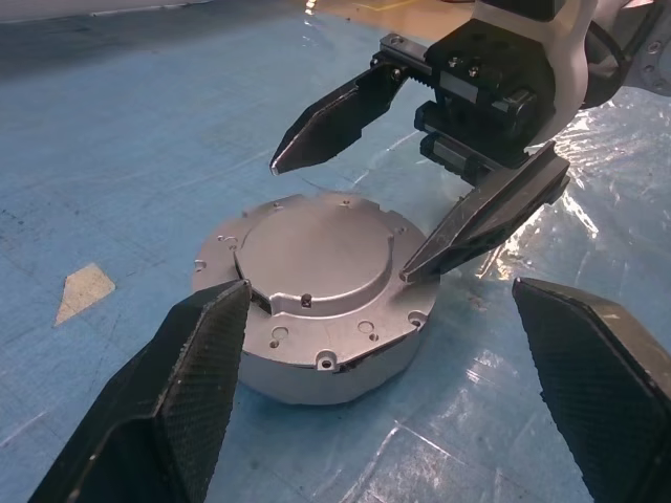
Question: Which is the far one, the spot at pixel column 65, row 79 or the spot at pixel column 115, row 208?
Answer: spot at pixel column 65, row 79

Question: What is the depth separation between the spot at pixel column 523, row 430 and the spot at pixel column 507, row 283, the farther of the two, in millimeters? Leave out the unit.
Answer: 62

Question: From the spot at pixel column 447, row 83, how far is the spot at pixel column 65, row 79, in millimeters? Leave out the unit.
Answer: 399

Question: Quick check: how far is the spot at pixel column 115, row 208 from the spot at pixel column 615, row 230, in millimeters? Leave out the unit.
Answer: 313

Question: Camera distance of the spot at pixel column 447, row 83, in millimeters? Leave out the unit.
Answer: 163

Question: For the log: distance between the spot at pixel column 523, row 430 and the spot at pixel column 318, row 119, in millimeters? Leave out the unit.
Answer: 152

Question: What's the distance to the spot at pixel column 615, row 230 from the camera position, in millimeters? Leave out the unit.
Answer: 264

